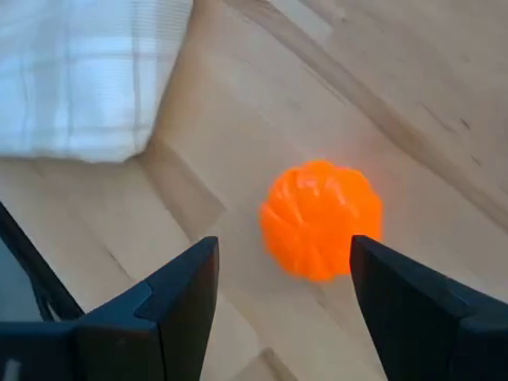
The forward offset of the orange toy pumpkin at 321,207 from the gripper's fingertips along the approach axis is 0.034m.
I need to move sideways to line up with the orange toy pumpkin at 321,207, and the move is 0.017m right.
